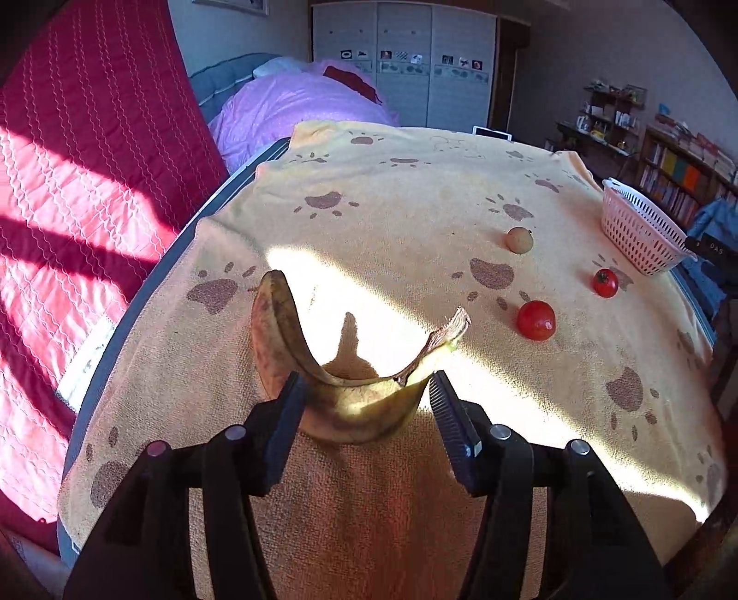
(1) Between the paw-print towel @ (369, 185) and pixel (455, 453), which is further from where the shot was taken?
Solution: paw-print towel @ (369, 185)
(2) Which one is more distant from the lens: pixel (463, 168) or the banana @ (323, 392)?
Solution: pixel (463, 168)
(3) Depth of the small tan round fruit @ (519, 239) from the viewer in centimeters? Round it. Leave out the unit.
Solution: 24
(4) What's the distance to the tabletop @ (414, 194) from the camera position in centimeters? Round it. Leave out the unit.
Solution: 32
